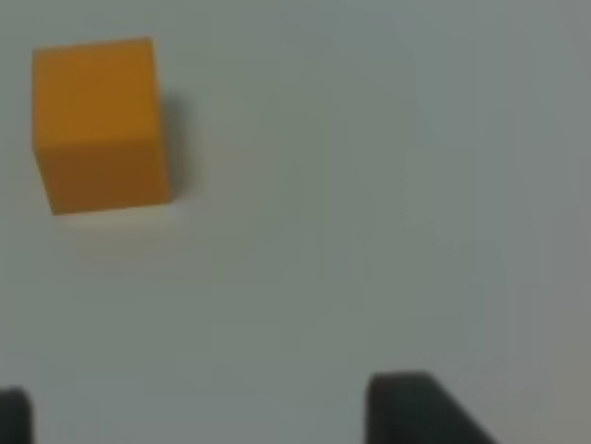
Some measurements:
(1) Ignore everything else; how wide is the orange cube at pixel 99,127 (cm)? A rough figure will do.
Solution: ~4 cm
(2) How far away does the orange cube at pixel 99,127 sit from the point where this was shot (cm)? A rough figure will do.
Solution: ~39 cm
